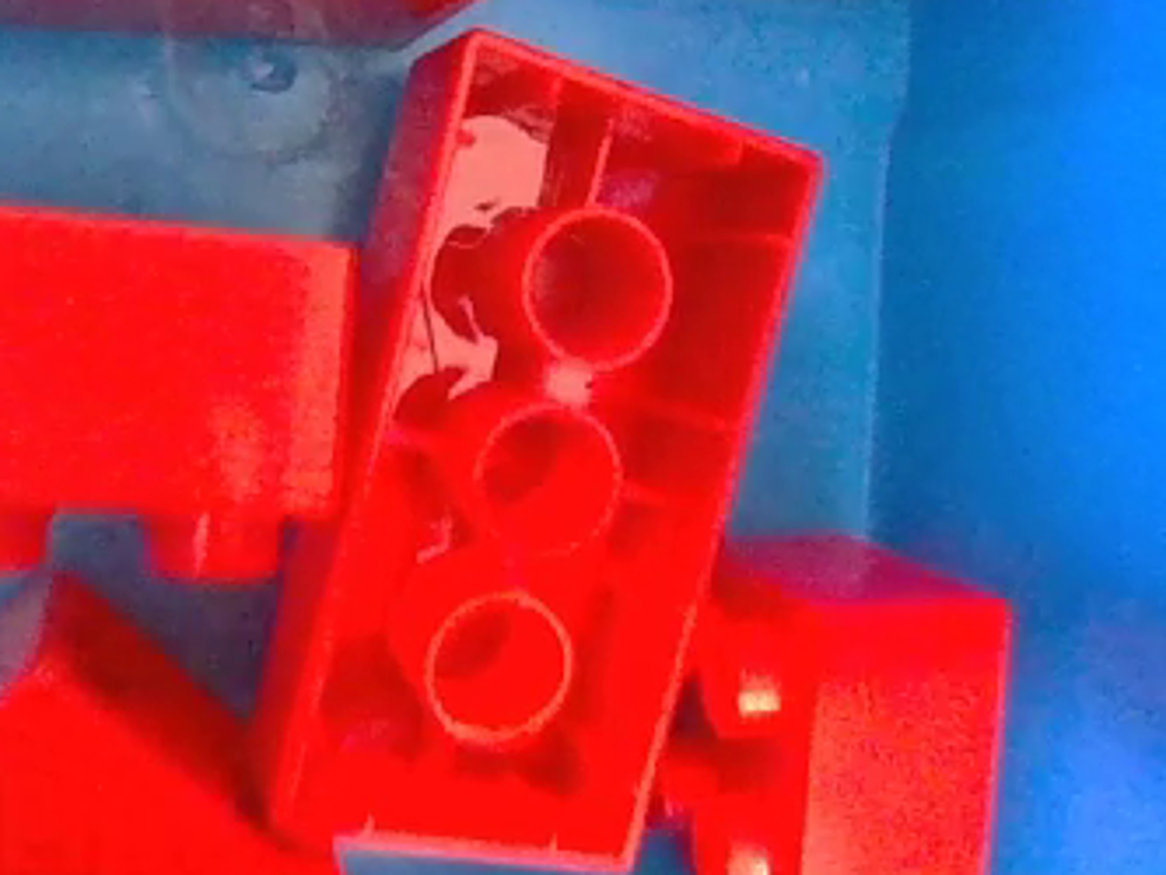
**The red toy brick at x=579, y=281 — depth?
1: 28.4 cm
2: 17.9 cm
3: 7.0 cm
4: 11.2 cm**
4

